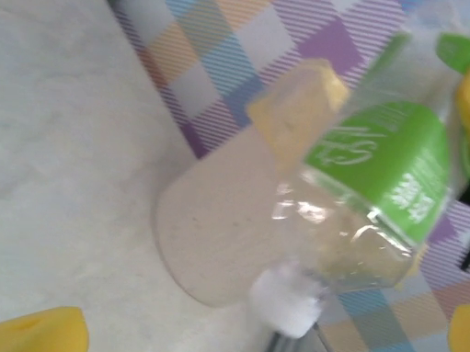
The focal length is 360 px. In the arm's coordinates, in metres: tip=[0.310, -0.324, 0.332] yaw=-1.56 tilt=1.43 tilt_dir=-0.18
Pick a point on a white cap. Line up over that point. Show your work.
White cap: pixel (284, 298)
Going straight down, the gripper lands: left of the image
Gap right in the image ≈ 0.046 m
Gap up in the image ≈ 0.043 m
Image right, in the arm's axes = (cos(yaw), sin(yaw)) = (cos(-1.56), sin(-1.56)) = (0.011, -1.000)
Image up, in the arm's axes = (-sin(yaw), cos(yaw)) = (1.000, 0.011)
Move = gap right × image right + gap up × image up = 0.046 × (0.011, -1.000) + 0.043 × (1.000, 0.011) = (0.044, -0.046) m
New position = tip + move = (0.310, -0.324) + (0.044, -0.046) = (0.354, -0.370) m
Length of the move = √(0.044² + (-0.046)²) = 0.064 m
Lined up to begin with (within 0.02 m)? 0.064 ≥ 0.02, so no
